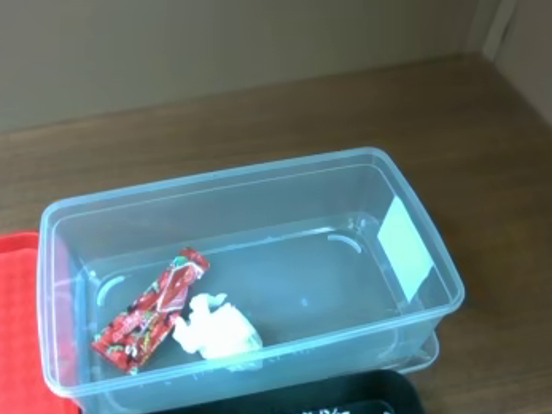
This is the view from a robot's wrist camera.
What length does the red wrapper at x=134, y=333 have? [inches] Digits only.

5.1

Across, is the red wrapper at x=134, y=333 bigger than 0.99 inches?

Yes.

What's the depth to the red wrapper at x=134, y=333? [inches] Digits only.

18.1

